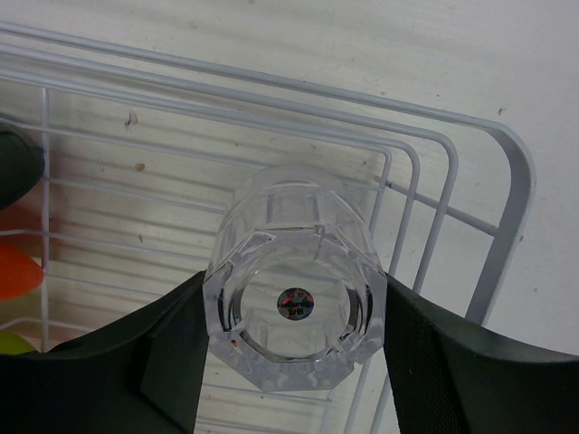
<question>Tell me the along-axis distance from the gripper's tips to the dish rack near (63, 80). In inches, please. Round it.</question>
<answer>4</answer>
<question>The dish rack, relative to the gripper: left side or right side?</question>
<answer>left</answer>
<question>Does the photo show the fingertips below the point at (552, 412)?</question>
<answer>no</answer>
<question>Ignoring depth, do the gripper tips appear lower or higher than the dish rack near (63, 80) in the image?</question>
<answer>lower</answer>
